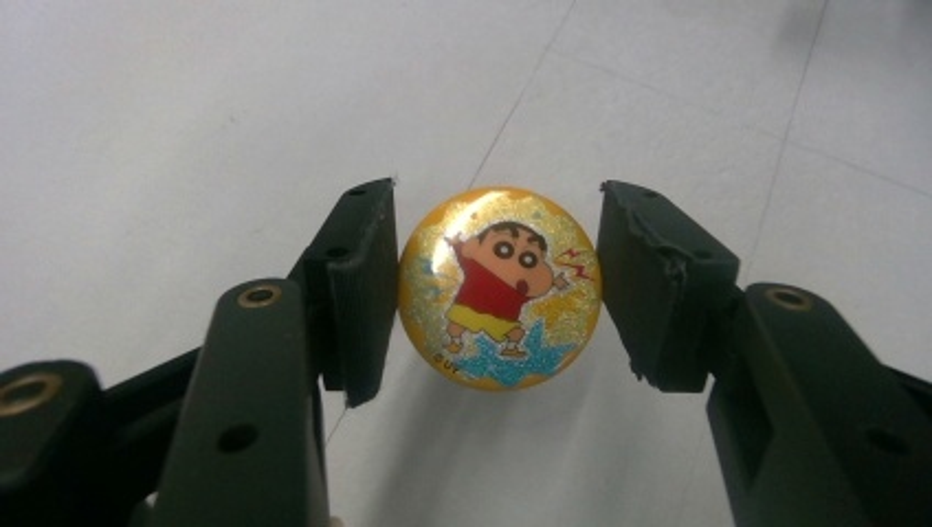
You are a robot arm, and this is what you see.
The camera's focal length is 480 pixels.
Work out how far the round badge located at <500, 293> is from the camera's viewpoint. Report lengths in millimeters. 90
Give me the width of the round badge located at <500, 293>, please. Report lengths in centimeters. 3.8
